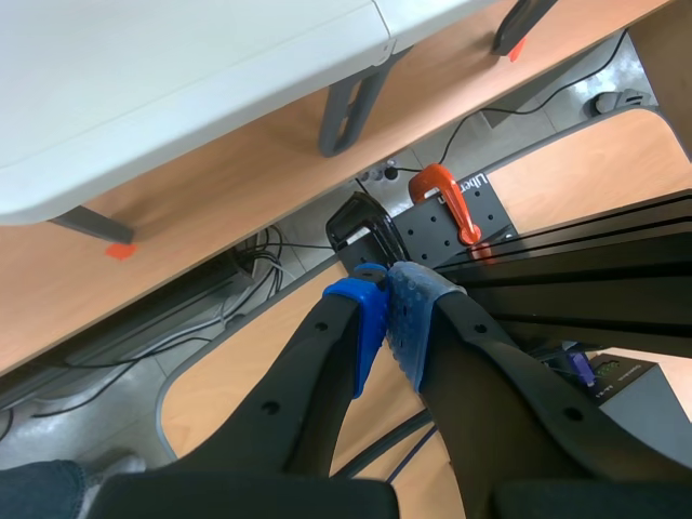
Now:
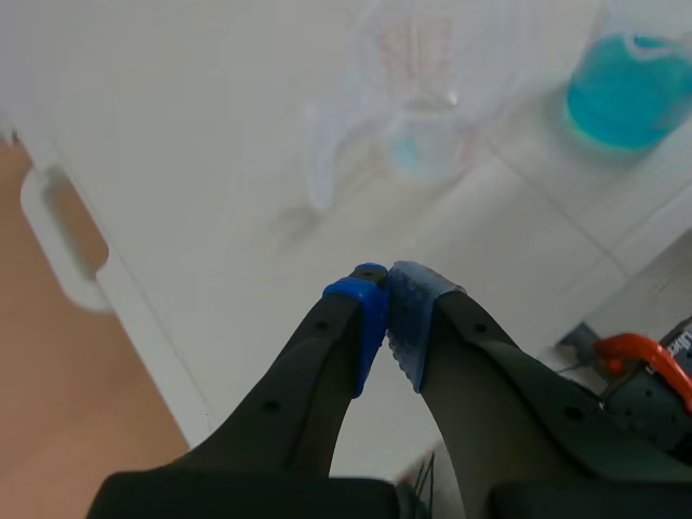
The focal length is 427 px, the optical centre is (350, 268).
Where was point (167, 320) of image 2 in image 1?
out of view
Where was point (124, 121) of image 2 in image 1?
out of view
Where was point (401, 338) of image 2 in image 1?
on the gripper
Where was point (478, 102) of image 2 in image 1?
out of view
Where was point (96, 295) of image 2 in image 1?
out of view
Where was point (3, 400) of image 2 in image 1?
out of view
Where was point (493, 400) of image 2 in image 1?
on the gripper
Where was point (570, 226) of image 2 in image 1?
out of view
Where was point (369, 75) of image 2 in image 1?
out of view
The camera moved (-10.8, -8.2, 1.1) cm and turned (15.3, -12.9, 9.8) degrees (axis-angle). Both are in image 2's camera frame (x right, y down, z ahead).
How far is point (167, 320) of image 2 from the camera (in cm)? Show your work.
Match in image 1: out of view, so can't triangulate
Depth by eye: about 27.7 cm
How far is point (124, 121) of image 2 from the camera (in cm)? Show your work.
Match in image 1: out of view, so can't triangulate
Depth by eye: about 33.7 cm
